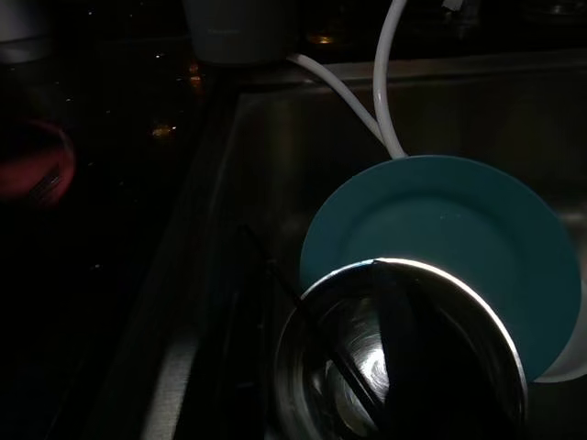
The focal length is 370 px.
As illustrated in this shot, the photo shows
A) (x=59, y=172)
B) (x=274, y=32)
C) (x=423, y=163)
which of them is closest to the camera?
(x=59, y=172)

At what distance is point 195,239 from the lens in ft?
0.684

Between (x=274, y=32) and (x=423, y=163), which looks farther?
(x=274, y=32)

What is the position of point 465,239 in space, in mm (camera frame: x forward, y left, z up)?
(282, -132, -21)

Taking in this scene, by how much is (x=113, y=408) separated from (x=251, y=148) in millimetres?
264

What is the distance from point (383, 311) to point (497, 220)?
218 mm

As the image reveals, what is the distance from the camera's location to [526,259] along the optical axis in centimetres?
26.6

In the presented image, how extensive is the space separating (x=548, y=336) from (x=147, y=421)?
25.6 cm

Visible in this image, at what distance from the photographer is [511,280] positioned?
26.9 centimetres

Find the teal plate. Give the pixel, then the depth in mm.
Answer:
(440, 230), 288 mm

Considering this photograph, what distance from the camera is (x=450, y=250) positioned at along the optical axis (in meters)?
0.285

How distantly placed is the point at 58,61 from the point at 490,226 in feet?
1.580

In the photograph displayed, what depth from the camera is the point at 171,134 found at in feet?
0.862

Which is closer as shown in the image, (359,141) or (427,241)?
(427,241)

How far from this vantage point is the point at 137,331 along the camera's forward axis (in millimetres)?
145

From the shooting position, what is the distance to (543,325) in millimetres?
254

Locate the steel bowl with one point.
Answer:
(358, 332)

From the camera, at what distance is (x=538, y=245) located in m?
0.259

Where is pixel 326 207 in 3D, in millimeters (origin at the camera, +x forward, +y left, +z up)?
(291, -26, 4)
